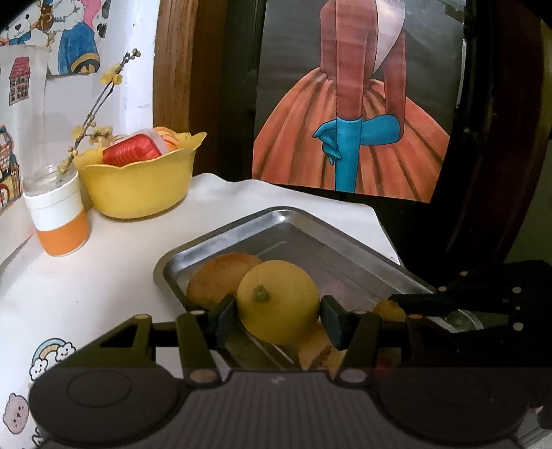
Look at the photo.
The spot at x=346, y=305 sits 23 centimeters from the camera.
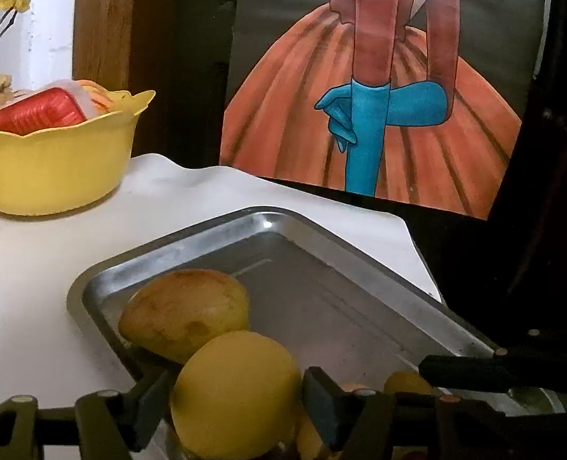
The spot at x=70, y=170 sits 29 centimeters from the camera.
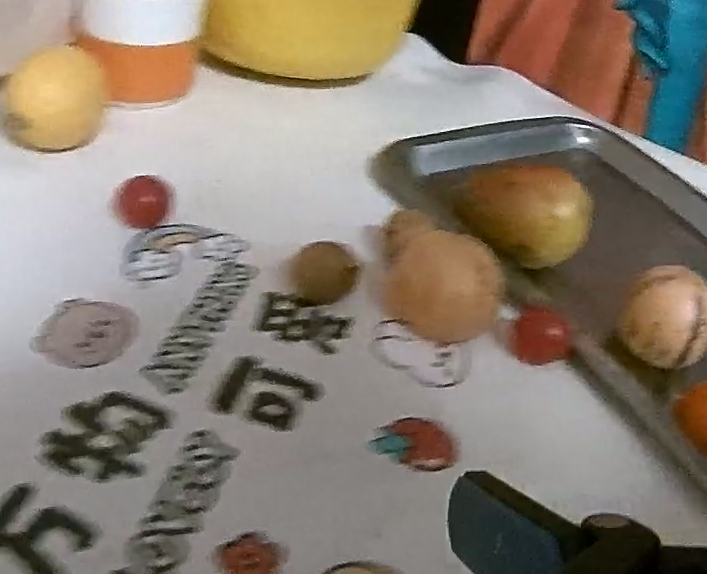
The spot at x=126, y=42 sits 40 centimeters from the camera.
